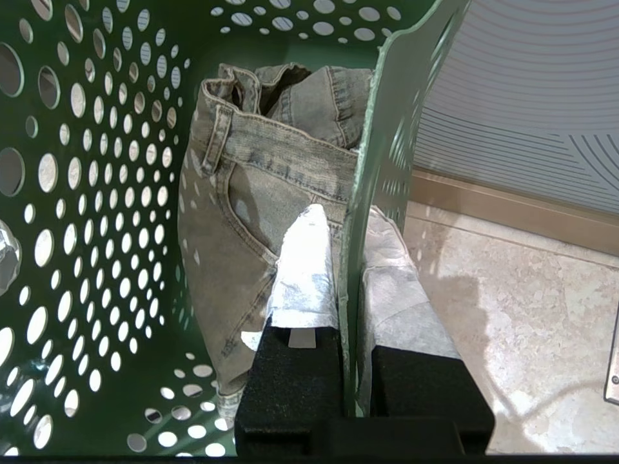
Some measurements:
Please give distance of point [93, 358] from point [483, 50].
A. 580 millimeters
B. 377 millimeters
=> B. 377 millimeters
If you measured from the camera, would point [601, 42] or point [135, 261] be closer?
A. point [601, 42]
B. point [135, 261]
=> B. point [135, 261]
What's the distance to point [561, 164] from the camera position?
A. 307 millimeters
B. 459 millimeters
=> B. 459 millimeters
Need depth of point [175, 91] from the camera.
A. 468 millimeters
B. 161 millimeters
C. 274 millimeters
=> C. 274 millimeters
From the viewpoint of this shot, is point [514, 47] under 800 millimeters away?
A. Yes
B. No
=> A. Yes
Which lies at a shorter distance from the camera: point [93, 358] or point [483, 50]?
A. point [483, 50]
B. point [93, 358]
=> B. point [93, 358]
